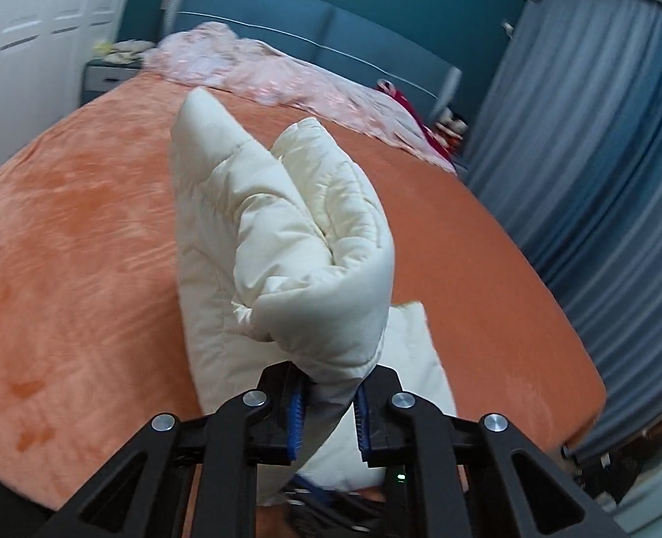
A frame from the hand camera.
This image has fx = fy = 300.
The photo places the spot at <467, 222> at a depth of 106.5 cm.
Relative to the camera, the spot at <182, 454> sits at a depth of 6.2 cm.
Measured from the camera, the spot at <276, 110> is 114.6 cm away.
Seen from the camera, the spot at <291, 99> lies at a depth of 121.7 cm.
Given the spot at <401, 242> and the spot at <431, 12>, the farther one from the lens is the spot at <431, 12>.
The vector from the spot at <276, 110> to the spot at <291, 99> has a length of 13.1 cm.
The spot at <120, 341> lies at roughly 29.1 cm from the camera.
